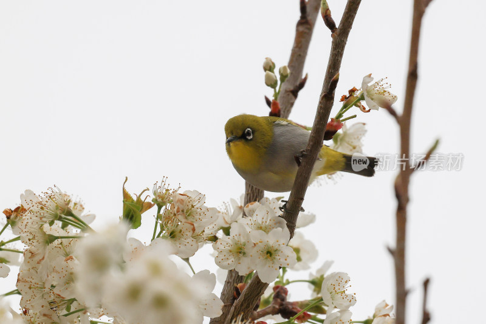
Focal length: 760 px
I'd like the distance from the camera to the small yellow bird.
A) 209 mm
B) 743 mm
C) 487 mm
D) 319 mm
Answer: C) 487 mm
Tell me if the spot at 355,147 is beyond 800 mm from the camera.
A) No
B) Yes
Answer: A) No
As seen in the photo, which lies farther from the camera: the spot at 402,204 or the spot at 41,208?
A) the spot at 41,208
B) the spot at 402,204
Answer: A) the spot at 41,208
